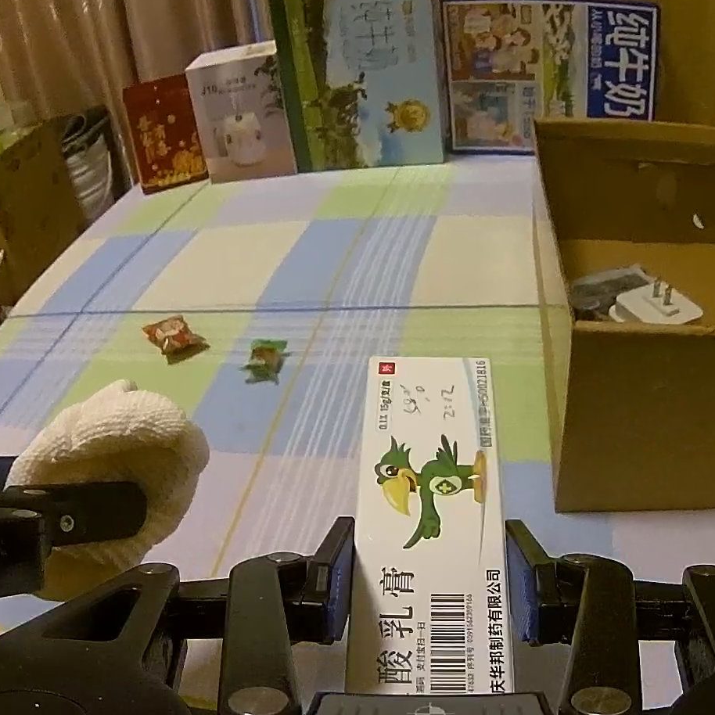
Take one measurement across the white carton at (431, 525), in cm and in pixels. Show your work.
Real span ≈ 3.4 cm
Endpoints: (356, 525), (502, 525)
Apparent span = 502 − 356 = 146 px
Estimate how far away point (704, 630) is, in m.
0.07
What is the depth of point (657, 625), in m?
0.09
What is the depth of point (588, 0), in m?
0.59
